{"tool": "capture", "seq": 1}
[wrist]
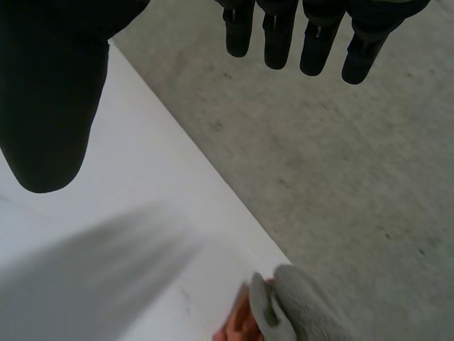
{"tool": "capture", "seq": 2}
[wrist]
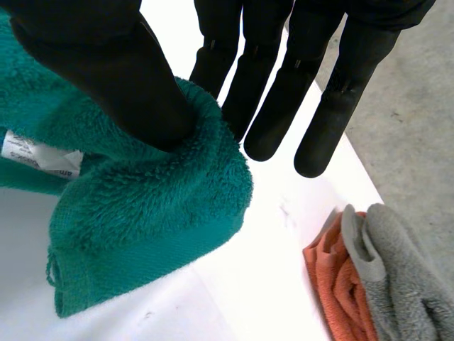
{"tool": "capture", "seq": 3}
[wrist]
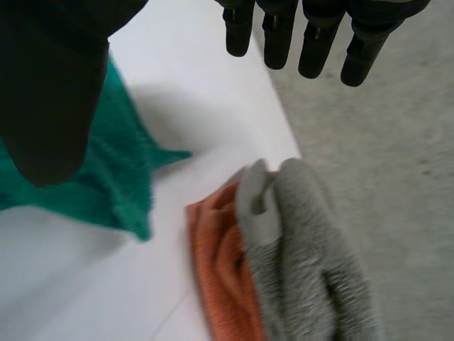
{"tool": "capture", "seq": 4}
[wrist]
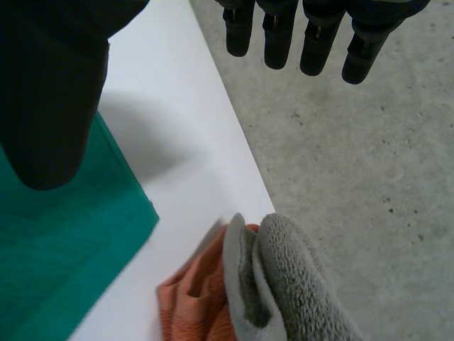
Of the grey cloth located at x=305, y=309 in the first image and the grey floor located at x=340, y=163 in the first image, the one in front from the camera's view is the grey cloth.
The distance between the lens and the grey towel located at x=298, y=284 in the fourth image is 16.6 centimetres.
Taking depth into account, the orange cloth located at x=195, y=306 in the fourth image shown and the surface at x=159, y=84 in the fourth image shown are 22.9 centimetres apart.
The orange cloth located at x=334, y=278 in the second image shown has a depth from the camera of 30.7 centimetres.
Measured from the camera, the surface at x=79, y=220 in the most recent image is 16.4 centimetres away.
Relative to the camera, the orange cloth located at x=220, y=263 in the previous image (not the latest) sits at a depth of 21.2 centimetres.
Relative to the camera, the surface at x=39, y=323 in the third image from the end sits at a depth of 15.2 centimetres.
